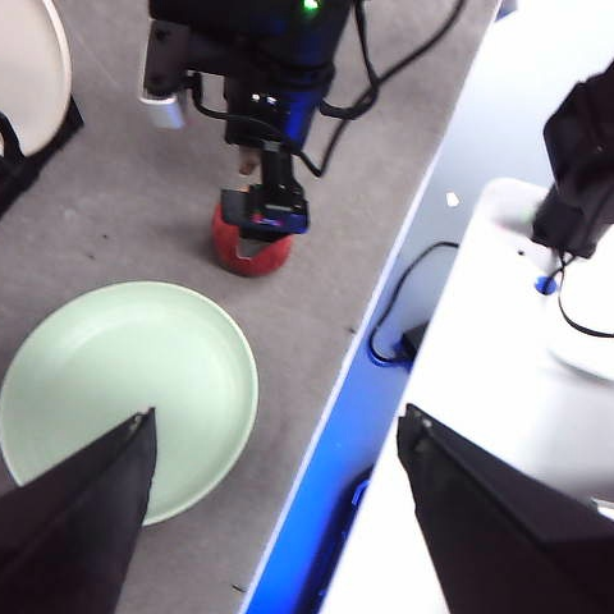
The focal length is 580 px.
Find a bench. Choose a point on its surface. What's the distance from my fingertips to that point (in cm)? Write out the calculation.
Where the fingertips would meet: pixel (278, 425), depth ≈ 13.3 cm
Bench: pixel (117, 218), depth ≈ 55.7 cm
Ahead = object depth - fingertip depth = 55.7 - 13.3 = 42.4 cm
Right of the fingertips ≈ -15.5 cm
Down from the fingertips ≈ -11.3 cm
Distance = √(ahead² + right² + down²) = √(42.4² + (-15.5)² + (-11.3)²) = 46.5 cm
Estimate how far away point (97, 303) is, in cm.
49.9
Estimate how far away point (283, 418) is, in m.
0.468
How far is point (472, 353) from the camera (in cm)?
48.6
